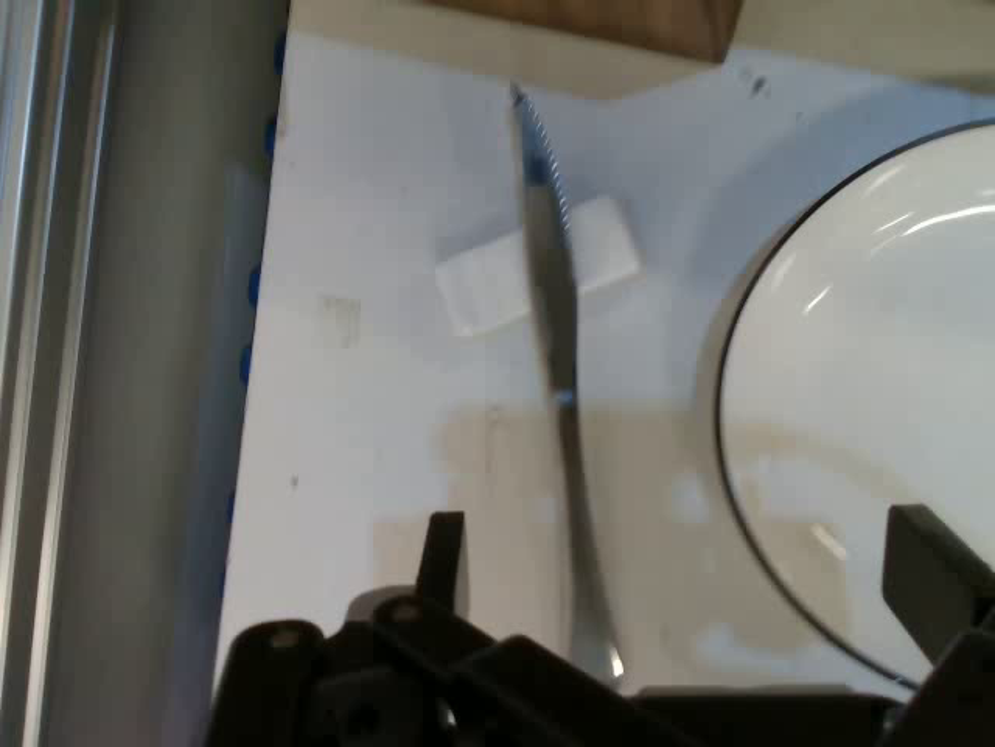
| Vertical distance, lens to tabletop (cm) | 34.3 |
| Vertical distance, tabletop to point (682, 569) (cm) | 0.0 |
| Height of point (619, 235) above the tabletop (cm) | 1.6 |
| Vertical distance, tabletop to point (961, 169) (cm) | 2.3 |
